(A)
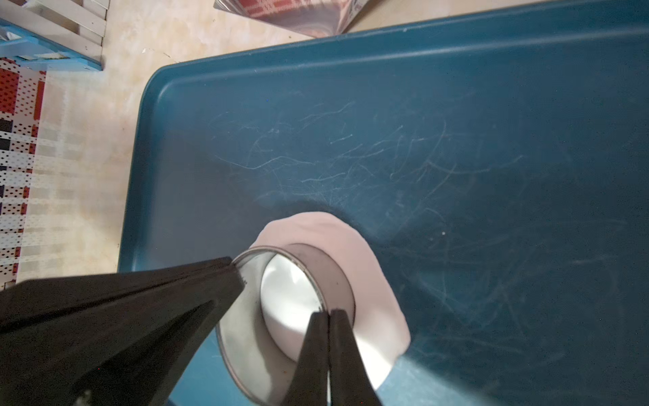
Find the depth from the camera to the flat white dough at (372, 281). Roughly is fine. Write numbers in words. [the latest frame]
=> twelve centimetres
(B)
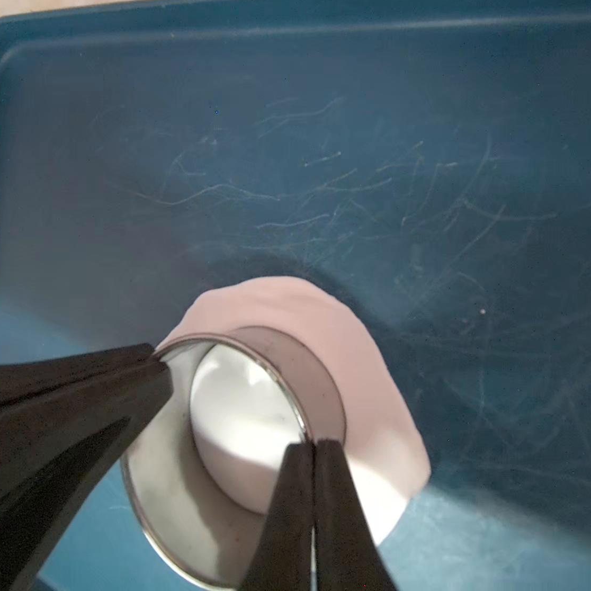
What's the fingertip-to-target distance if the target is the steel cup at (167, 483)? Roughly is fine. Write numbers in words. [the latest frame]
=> six centimetres
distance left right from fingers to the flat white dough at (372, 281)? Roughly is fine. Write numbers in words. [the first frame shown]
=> right: two centimetres
